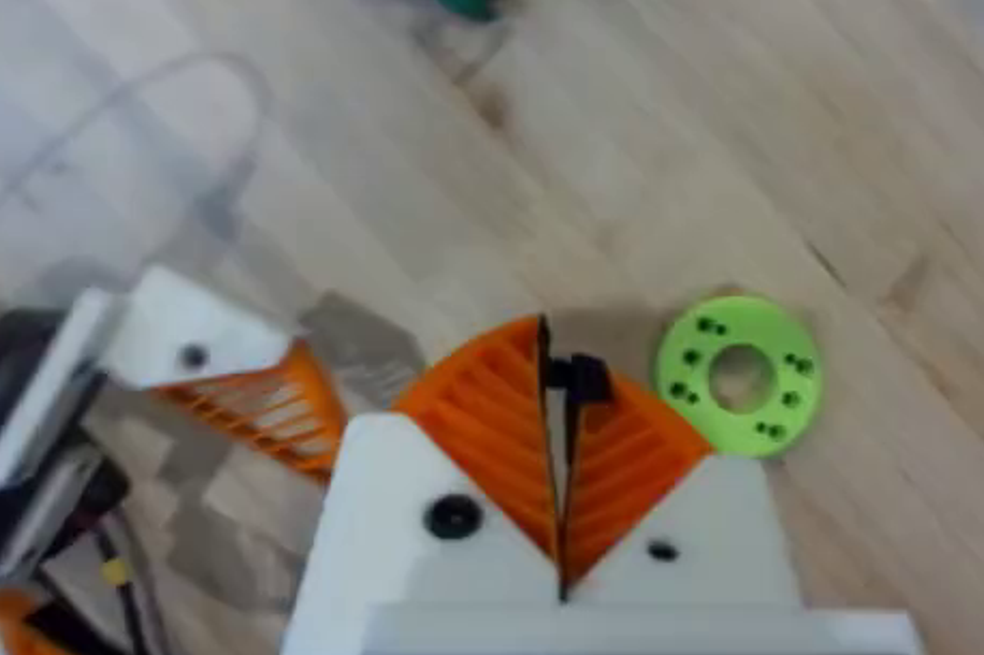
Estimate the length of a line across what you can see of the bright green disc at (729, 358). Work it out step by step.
Physical size ≈ 8.8 cm
Edges: (683, 316), (805, 428)
Size in the image = √((805 - 683)² + (428 - 316)²) = 166 px
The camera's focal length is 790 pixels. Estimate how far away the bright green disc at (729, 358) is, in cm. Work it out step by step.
Depth = focal length × physical size / size in the image = 790 × 8.8 / 166 = 41.9 cm
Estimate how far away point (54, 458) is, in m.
0.283
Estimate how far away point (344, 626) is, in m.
0.118
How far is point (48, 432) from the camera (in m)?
0.256
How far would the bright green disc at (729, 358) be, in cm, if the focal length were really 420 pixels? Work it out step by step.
Depth = focal length × physical size / size in the image = 420 × 8.8 / 166 = 22.3 cm
